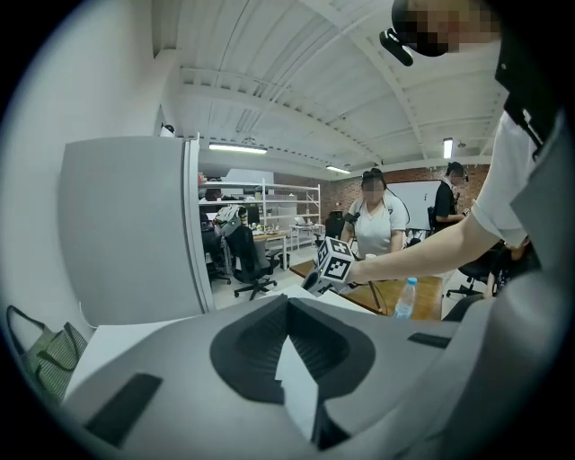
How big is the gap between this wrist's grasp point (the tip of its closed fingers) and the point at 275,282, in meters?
2.204

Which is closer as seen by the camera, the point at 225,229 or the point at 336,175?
the point at 225,229

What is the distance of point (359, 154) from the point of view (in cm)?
372.0

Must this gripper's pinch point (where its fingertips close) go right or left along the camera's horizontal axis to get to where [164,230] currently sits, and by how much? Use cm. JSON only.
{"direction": "left", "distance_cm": 44.2}

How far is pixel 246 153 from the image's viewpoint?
3.539 meters

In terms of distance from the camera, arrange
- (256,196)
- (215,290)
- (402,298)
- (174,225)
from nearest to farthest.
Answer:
(402,298) → (174,225) → (215,290) → (256,196)

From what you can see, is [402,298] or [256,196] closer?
[402,298]

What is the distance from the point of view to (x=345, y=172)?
13.677 feet

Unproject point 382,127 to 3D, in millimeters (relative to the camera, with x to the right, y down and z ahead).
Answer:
(2110, -2178, 2163)

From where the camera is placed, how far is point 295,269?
1018mm

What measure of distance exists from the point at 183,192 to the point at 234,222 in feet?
3.066

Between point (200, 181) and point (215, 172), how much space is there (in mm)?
1634

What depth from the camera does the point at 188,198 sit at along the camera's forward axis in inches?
17.18

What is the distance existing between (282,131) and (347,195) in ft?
10.407

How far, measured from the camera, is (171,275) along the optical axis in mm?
409

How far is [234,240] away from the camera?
1.486 metres

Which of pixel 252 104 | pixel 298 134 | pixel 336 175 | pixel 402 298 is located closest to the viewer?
pixel 402 298

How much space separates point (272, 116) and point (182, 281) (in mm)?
2844

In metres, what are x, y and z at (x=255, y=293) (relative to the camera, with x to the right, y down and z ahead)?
(-0.431, 0.969, 1.832)

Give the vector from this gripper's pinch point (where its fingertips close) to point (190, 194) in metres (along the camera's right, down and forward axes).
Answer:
(-0.360, -0.175, 0.329)

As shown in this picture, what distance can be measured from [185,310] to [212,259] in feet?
5.289

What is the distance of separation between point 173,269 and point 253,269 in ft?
3.978

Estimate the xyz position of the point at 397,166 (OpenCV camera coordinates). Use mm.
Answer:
(3741, -2017, 3522)

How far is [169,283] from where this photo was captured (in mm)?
403

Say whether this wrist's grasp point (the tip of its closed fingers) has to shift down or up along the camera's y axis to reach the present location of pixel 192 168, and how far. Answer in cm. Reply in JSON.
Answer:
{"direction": "up", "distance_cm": 27.7}

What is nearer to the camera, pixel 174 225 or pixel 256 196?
pixel 174 225

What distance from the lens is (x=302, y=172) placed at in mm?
4524
